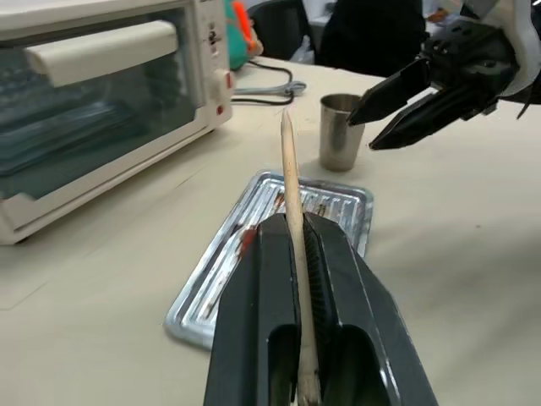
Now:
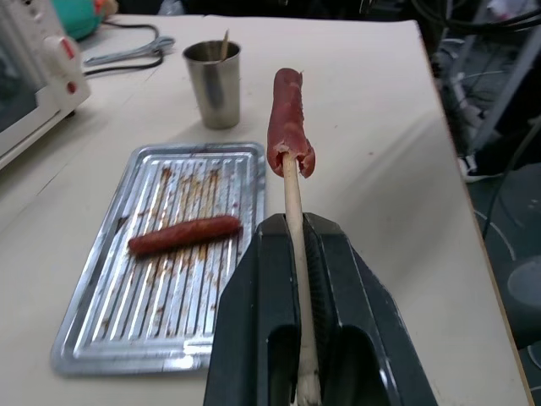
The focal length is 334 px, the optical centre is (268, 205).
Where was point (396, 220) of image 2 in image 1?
[496, 297]
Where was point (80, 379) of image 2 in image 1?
[183, 345]
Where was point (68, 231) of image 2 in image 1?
[193, 224]
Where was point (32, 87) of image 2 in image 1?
[195, 105]
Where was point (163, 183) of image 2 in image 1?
[276, 205]
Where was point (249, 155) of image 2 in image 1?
[358, 199]
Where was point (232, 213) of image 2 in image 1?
hidden
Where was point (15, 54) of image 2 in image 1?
[192, 79]
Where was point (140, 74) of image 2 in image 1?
[271, 109]
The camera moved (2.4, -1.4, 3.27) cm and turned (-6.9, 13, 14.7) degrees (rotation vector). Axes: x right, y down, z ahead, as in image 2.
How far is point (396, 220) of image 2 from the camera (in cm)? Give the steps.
Match in image 1: (496, 297)
Lens distortion: small
Corrected for the turn = (496, 297) rotated by (6.9, -13, -14.7) degrees = (405, 204)
Disparity in y = 204 - 220 = -16 px
Pixels from centre = 204 - 205 = -1 px
Depth = (focal length * move down - pixels from centre * move ahead) / disparity = (334 * (-1.4) - (-1) * 3.27) / (-16) = (-467.6 - (-3.27)) / (-16) = -464.33 / (-16) = 29.0 cm
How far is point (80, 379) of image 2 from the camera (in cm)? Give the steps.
Match in image 1: (183, 345)
Lens distortion: small
Corrected for the turn = (183, 345) rotated by (6.9, -13, -14.7) degrees = (139, 335)
Disparity in x = 139 - 80 = 59 px
Pixels from centre = 139 - 268 = -129 px
Depth = (focal length * move right - pixels from centre * move ahead) / disparity = (334 * 2.4 - (-129) * 3.27) / 59 = (801.6 - (-421.83)) / 59 = 1223.43 / 59 = 20.7 cm
